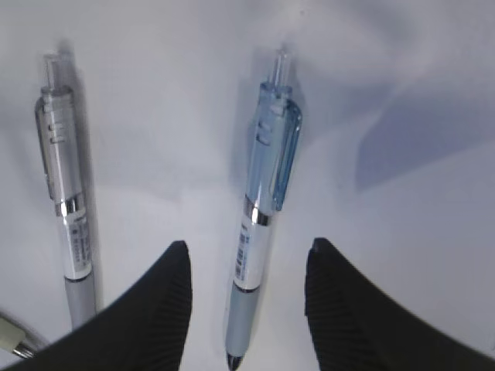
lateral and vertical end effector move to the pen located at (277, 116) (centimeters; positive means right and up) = 1.1, 3.8
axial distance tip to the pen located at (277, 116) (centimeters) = 2.3
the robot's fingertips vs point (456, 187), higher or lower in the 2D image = lower
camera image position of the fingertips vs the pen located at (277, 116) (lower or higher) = lower
